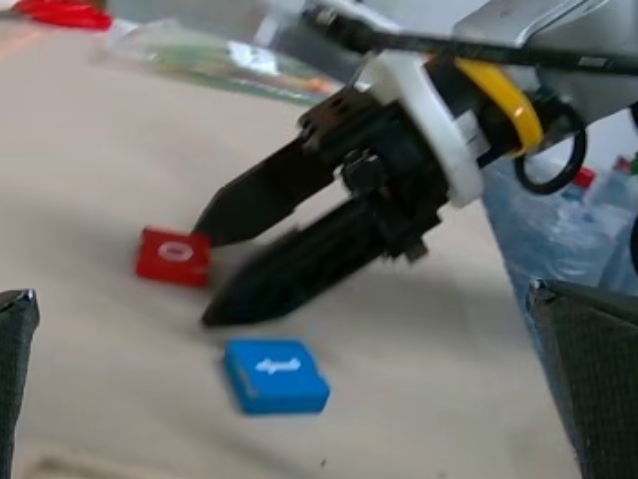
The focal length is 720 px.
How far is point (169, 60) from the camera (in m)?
0.589
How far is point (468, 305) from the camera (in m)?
0.348
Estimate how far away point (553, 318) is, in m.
0.095
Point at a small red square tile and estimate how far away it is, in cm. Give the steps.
Pixel: (174, 256)
Edges: (139, 252), (209, 262)
Size in the image = √((209 − 139)² + (262 − 252)²) = 71 px
Actual size ≈ 3.0 cm
Depth = focal length × actual size / size in the image = 720 × 3.0 / 71 = 30.4 cm
